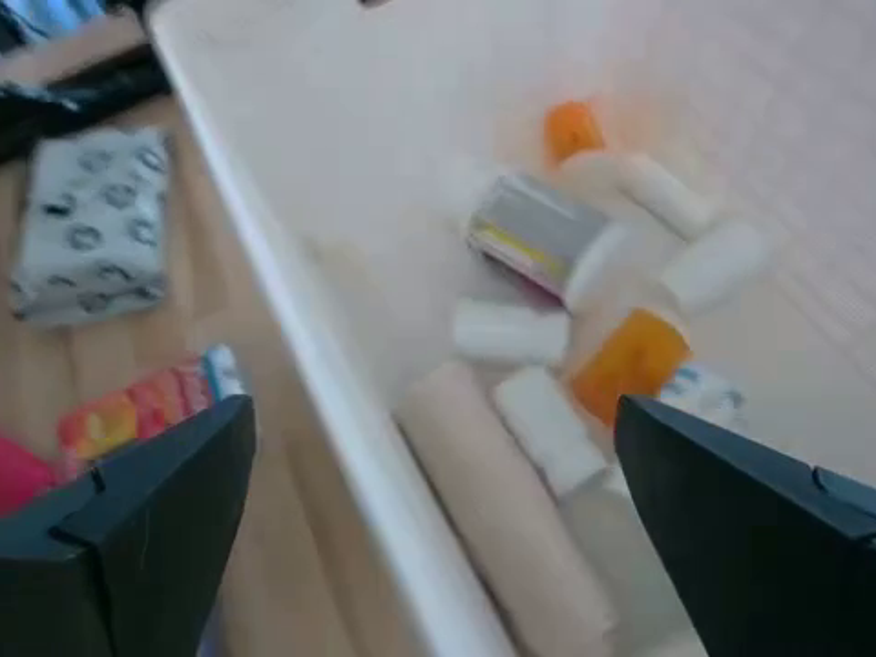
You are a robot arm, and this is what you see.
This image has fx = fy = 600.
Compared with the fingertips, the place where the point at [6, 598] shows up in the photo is lower.
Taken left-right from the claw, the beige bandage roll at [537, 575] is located 6.1 centimeters to the right.
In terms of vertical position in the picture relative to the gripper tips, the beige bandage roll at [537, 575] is further down.
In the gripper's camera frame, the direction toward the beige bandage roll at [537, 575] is down.
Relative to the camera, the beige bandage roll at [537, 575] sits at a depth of 29.6 centimeters.
